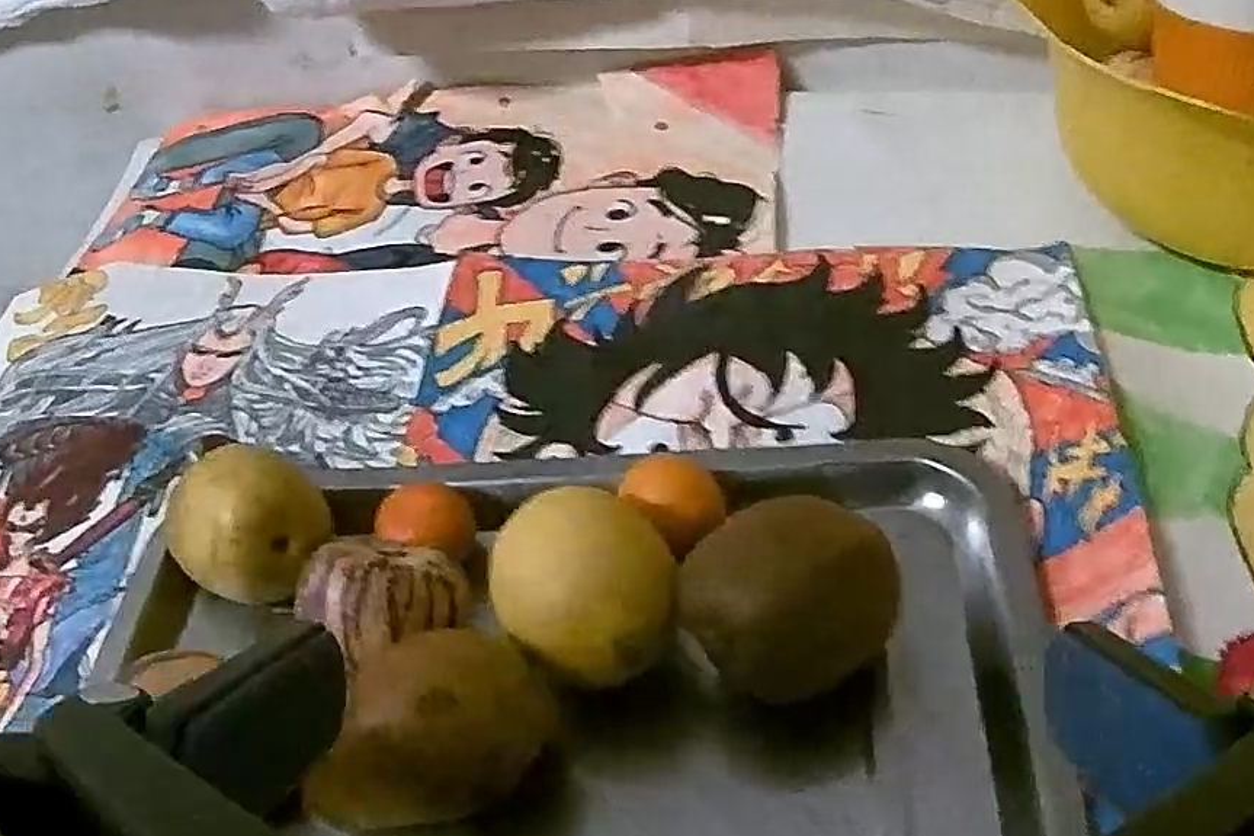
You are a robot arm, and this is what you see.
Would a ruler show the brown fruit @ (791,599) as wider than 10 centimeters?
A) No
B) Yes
A

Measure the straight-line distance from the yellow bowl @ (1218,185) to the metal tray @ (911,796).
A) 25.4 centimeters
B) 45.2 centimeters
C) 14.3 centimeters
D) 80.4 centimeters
A

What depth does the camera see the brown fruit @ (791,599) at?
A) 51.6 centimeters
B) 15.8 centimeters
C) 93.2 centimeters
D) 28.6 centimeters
D

